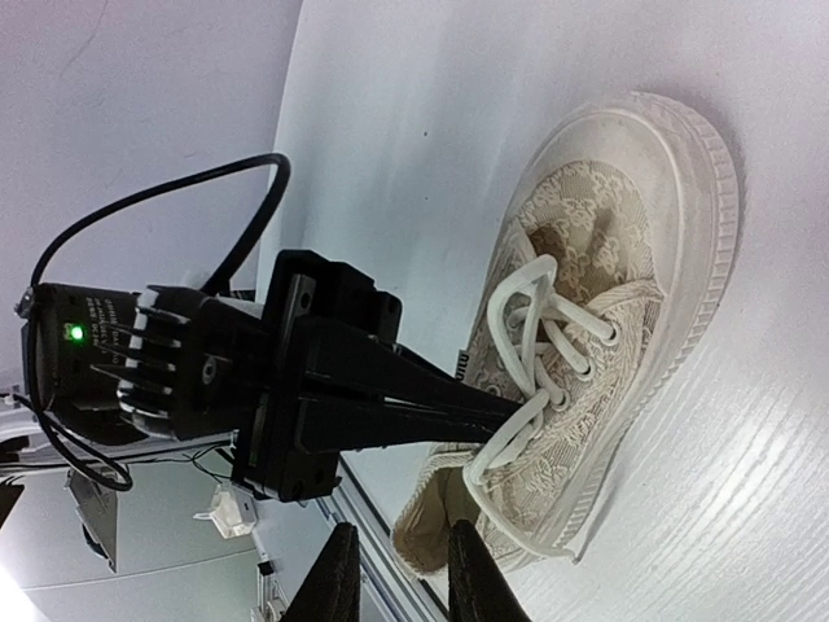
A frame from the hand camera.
Query: Where's the small label at (461, 355) relative to the claw, left or right?
Result: right
Query: In 3D, how far are the fingertips from the shoe at (614, 253), in cm? Roughly is fine. Digits only.
Result: 12
Query: fingertips to the small label at (461, 355), forward component along the gripper's axis only, in cm? Roughly is fine. Digits only.
Result: 11
